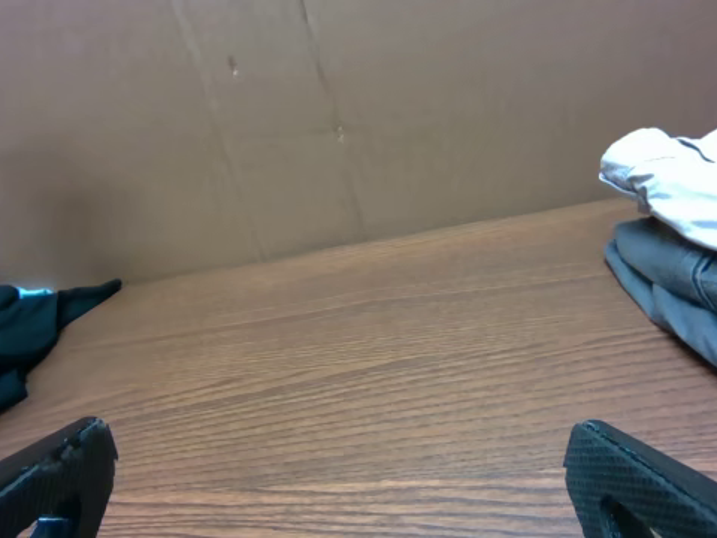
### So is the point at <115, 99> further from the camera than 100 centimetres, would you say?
Nope

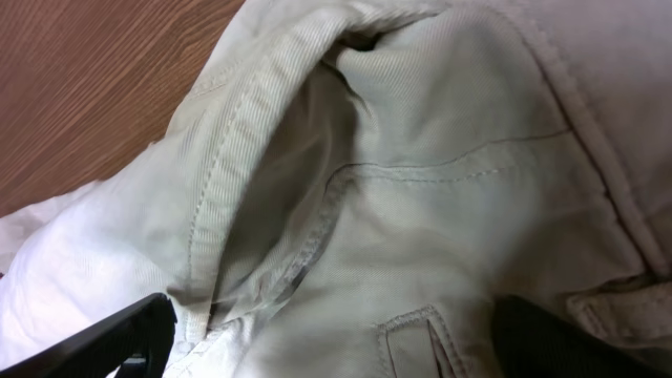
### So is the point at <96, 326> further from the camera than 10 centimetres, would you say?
Nope

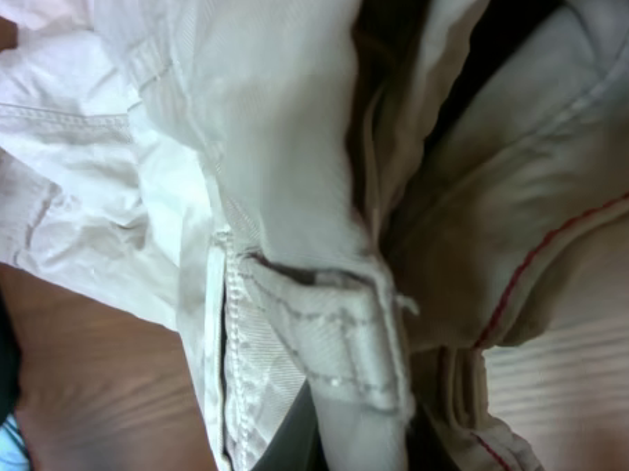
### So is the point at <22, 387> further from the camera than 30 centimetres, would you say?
Yep

